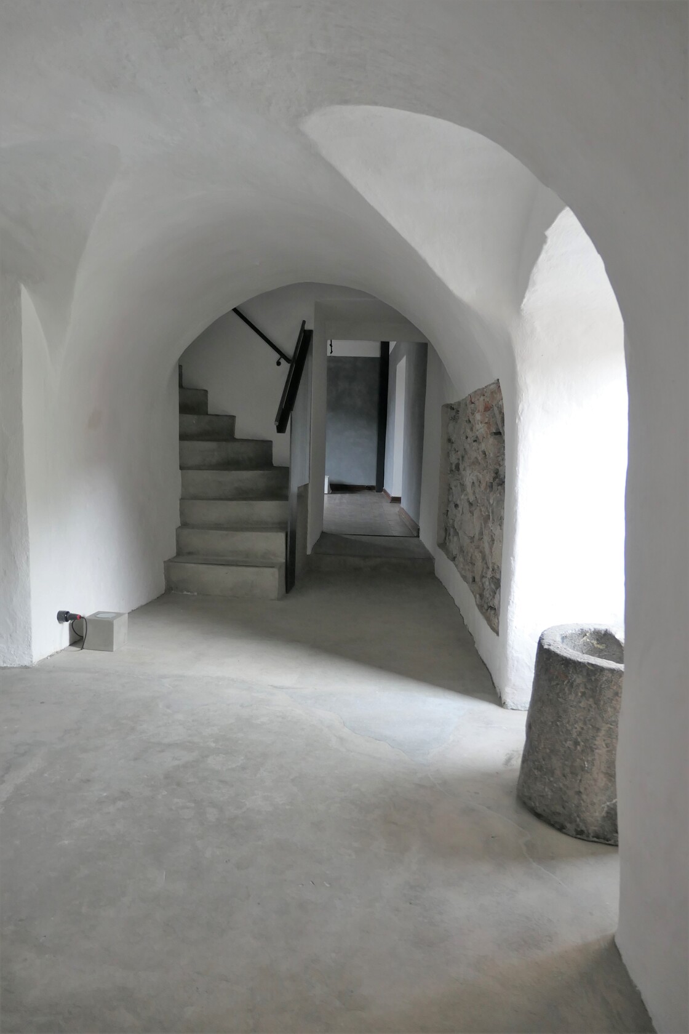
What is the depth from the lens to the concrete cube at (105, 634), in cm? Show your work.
Edges: (85, 632), (127, 632)
Real size across the view ≈ 18.8 cm
Apparent size = 127 - 85 = 42 px
Focal length ≈ 690 px
Depth = focal length × real size / apparent size = 690 × 18.8 / 42 = 308.9 cm
